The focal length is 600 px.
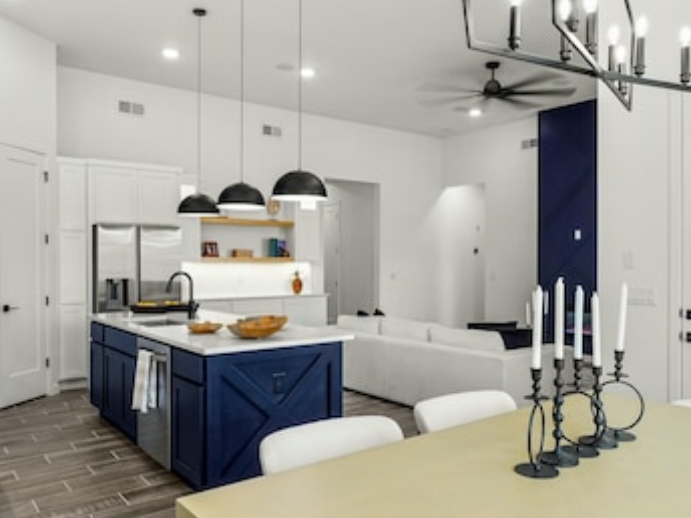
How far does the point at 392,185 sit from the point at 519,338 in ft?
17.1

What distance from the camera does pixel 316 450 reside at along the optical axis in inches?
74.3

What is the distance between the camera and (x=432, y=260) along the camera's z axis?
33.7 feet

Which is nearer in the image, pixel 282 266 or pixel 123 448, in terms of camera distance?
pixel 123 448

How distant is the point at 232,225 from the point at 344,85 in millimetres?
2427

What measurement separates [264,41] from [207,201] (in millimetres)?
1823

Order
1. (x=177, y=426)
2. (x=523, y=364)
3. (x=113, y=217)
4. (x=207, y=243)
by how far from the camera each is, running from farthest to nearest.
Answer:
(x=207, y=243)
(x=113, y=217)
(x=523, y=364)
(x=177, y=426)

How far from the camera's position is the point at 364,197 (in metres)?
9.84

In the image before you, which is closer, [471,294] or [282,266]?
[282,266]

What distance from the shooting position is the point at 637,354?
3.61 meters

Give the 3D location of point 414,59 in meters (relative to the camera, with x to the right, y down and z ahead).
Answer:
(0.76, -2.18, 6.49)

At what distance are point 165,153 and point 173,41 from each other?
182 cm

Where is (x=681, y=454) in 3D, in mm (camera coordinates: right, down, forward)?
(1020, 594, 1769)

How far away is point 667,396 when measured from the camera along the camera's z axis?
3.44 m

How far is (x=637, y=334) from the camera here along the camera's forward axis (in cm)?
361

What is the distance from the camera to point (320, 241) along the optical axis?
873 cm

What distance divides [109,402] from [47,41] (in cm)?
365

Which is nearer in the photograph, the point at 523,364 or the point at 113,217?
the point at 523,364

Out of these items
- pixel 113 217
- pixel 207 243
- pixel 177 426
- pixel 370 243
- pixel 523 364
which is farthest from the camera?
pixel 370 243

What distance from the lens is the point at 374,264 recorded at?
9598 mm

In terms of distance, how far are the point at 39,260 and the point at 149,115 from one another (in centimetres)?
240

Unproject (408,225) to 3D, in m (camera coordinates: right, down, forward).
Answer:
(1.06, -0.55, 9.92)

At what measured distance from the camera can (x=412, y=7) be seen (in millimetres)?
5164
